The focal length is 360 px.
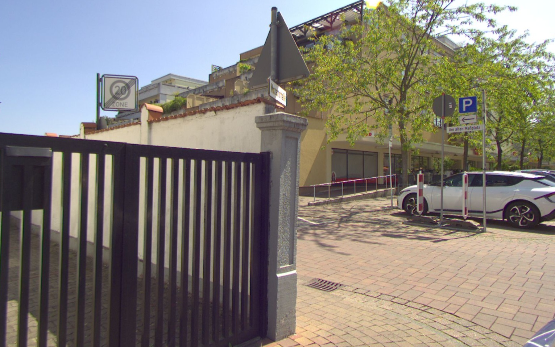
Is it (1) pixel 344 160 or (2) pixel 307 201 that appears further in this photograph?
(1) pixel 344 160

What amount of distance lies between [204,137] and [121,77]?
12.0 ft

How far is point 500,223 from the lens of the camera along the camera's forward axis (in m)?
11.0

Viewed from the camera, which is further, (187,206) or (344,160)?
(344,160)

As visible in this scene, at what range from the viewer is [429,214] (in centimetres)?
1274

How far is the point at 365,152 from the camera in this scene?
2438cm

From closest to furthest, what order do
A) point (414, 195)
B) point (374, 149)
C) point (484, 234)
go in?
point (484, 234), point (414, 195), point (374, 149)

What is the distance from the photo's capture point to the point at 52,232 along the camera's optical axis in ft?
24.1

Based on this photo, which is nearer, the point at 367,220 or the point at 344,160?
the point at 367,220

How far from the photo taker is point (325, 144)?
2102 centimetres

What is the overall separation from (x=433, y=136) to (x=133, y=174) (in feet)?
110

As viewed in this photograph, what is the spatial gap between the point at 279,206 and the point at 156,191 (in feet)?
42.6

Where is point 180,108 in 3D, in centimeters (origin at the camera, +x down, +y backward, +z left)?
(-456, -2556, 706)

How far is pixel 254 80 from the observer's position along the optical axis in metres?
3.90

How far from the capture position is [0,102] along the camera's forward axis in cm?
1720

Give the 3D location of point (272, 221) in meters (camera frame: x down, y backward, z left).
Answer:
(1.38, -10.83, 0.18)

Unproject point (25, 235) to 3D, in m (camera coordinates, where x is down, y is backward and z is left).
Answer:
(1.41, -8.11, 5.96)

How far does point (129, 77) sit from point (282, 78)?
4210 millimetres

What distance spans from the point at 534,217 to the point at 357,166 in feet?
45.0

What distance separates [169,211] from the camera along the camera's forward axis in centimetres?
448

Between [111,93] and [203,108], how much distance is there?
357 cm

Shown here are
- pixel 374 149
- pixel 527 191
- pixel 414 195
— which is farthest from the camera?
pixel 374 149

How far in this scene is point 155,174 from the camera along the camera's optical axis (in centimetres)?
236
